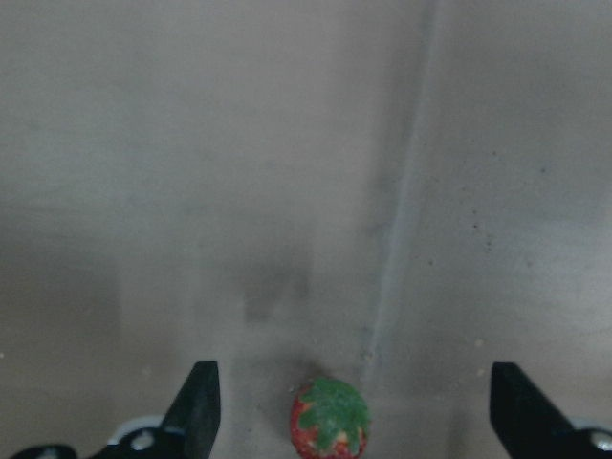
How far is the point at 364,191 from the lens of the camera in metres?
0.178

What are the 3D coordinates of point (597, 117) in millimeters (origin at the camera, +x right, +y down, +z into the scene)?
(125, -49, 192)

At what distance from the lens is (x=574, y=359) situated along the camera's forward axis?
0.682 feet

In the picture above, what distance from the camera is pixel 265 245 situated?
174 millimetres

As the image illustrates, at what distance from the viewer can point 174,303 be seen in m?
0.171

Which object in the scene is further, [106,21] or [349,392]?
[349,392]

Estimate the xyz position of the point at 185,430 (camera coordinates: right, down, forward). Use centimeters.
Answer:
(-3.1, 5.1, 11.3)

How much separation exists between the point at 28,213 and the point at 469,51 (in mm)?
178

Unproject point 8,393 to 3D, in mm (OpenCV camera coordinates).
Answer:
(-112, 61, 165)

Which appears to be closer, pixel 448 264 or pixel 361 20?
pixel 361 20

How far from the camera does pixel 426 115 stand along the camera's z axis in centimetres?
17.8

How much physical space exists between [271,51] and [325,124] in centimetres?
3.4

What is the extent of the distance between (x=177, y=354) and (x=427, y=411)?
112 millimetres

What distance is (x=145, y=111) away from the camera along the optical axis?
0.160m

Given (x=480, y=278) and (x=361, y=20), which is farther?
(x=480, y=278)

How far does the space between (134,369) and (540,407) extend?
14.0cm

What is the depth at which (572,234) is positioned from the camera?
19.8 centimetres

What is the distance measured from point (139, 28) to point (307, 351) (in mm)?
137

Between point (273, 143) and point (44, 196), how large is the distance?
0.084 metres

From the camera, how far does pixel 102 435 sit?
6.81 inches

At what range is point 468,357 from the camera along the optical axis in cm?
19.7
